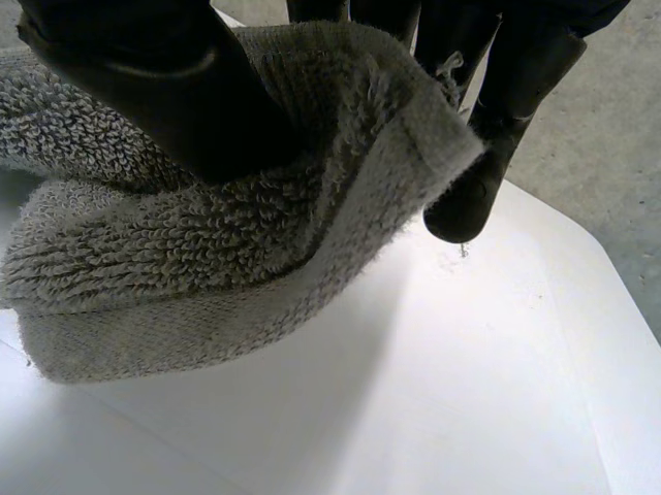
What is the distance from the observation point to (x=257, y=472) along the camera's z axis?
131mm

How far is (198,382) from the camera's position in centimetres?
14.4

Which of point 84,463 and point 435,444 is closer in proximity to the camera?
point 84,463

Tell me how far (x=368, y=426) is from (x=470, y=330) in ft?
0.35

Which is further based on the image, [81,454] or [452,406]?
[452,406]

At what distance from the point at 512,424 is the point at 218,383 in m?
0.15

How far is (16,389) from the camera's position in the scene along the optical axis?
0.388ft

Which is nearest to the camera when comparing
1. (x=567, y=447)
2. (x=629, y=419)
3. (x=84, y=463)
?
(x=84, y=463)

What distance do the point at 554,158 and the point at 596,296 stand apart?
243 millimetres

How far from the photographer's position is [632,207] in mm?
554

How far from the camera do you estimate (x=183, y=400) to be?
0.449ft

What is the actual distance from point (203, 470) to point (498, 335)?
0.19 metres

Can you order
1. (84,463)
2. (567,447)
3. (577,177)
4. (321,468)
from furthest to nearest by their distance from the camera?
(577,177)
(567,447)
(321,468)
(84,463)

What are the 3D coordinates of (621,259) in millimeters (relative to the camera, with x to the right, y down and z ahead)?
(432, 22, 591)

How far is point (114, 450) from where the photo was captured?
118 millimetres

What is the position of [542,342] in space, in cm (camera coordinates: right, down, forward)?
(14.5, 6.7, 27.2)

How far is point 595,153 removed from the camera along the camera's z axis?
21.08 inches

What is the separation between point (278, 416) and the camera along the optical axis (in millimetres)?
148

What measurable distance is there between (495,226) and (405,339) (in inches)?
9.16

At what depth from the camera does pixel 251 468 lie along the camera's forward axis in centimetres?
13.1

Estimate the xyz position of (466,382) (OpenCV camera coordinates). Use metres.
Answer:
(0.071, 0.071, 0.208)

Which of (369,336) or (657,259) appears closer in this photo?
(369,336)

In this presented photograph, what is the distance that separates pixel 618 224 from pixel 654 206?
0.05m
